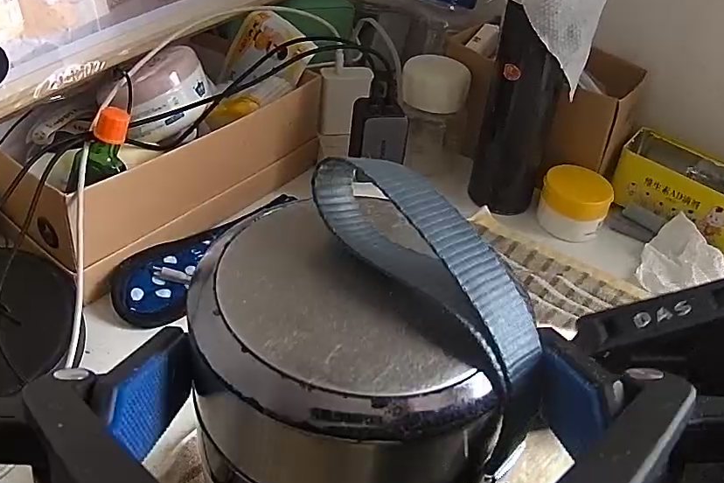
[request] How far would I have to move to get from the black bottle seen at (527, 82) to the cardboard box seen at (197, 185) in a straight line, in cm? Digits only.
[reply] 28.2
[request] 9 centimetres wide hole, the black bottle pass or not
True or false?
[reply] True.
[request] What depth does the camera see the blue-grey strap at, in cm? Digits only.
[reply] 11.4
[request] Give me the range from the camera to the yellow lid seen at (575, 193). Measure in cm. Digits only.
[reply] 56.8
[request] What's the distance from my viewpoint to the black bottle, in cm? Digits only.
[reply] 53.2
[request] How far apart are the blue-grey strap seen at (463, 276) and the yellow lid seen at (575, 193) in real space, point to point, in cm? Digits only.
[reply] 48.8
